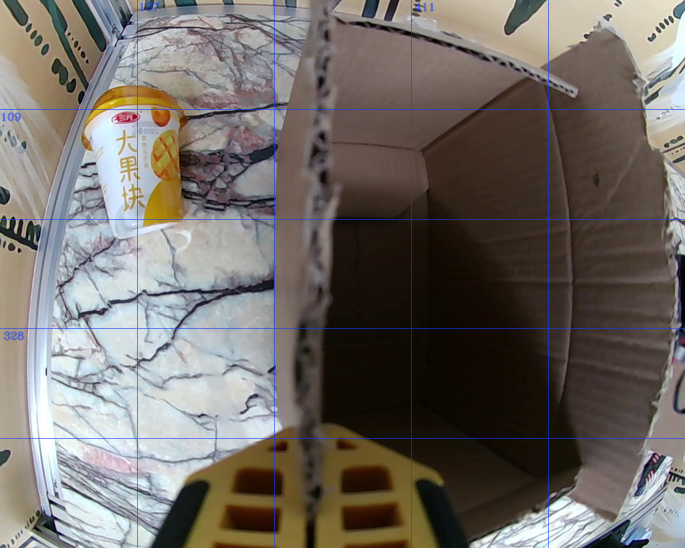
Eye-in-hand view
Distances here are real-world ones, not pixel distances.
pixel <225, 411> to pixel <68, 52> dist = 44.8 centimetres.
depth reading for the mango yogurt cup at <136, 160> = 23.5 centimetres.
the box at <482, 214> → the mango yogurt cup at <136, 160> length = 24.8 centimetres.
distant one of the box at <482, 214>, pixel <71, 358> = Pixel <71, 358>.
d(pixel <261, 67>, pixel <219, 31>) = 8.3 centimetres.
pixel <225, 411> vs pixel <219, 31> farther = Pixel <219, 31>.
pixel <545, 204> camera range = 15.7 centimetres.
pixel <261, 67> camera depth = 32.9 centimetres.
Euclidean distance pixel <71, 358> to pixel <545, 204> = 39.6 centimetres.
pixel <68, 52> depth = 29.3 centimetres.
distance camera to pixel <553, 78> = 12.4 centimetres.
